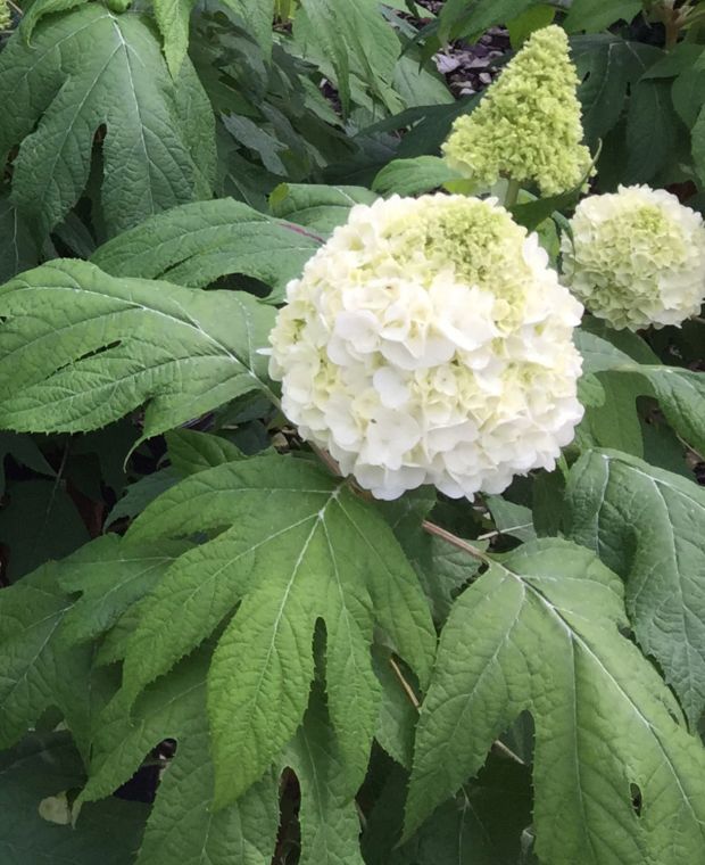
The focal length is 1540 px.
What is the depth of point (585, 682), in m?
0.766
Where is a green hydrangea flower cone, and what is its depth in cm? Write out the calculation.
Pixel: (525, 122)
Opposite edges: (490, 186), (566, 38)
Size in the image = sqrt((566 - 490)^2 + (186 - 38)^2) = 166 px
Real size ≈ 9.5 cm
Depth = focal length * real size / size in the image = 1540 * 9.5 / 166 = 88.1 cm
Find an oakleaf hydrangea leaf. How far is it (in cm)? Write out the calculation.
Pixel: (278, 607)
Opposite edges: (247, 460), (349, 791)
Size in the image = sqrt((349 - 247)^2 + (791 - 460)^2) = 346 px
Real size ≈ 16.8 cm
Depth = focal length * real size / size in the image = 1540 * 16.8 / 346 = 74.8 cm
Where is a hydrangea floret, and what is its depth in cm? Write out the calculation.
Pixel: (431, 347)
Opposite edges: (304, 270), (572, 436)
Size in the image = sqrt((572 - 304)^2 + (436 - 270)^2) = 315 px
Real size ≈ 15.9 cm
Depth = focal length * real size / size in the image = 1540 * 15.9 / 315 = 77.7 cm
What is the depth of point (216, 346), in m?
0.841
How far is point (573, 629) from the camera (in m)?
0.778
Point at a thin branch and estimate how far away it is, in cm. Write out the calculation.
Pixel: (454, 541)
Opposite edges: (422, 522), (489, 560)
Size in the image = sqrt((489 - 422)^2 + (560 - 522)^2) = 77 px
Real size ≈ 4.3 cm
Depth = focal length * real size / size in the image = 1540 * 4.3 / 77 = 86.0 cm
